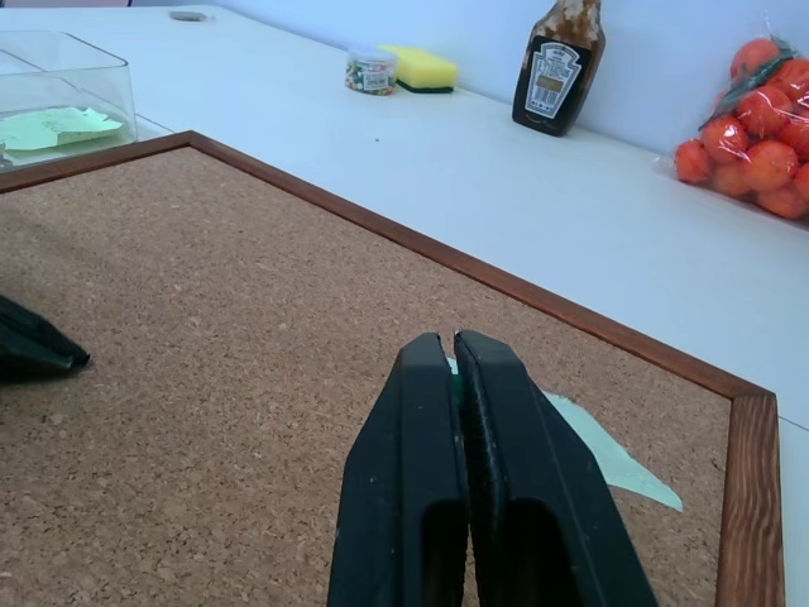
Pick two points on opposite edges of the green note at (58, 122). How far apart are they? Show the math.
True size ≈ 2.2 cm
Edge pixels: (57, 109), (62, 144)
Size in pixels = √((62 − 57)² + (144 − 109)²) = 35 px
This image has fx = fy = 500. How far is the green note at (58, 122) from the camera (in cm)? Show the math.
Distance from the camera = focal length × true size ÷ size in pixels = 500 × 2.2 ÷ 35 = 31.4 cm
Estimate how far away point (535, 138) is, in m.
0.526
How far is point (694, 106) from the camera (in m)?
0.523
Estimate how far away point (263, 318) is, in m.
0.211
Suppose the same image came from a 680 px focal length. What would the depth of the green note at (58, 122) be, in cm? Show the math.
Distance from the camera = focal length × true size ÷ size in pixels = 680 × 2.2 ÷ 35 = 42.7 cm
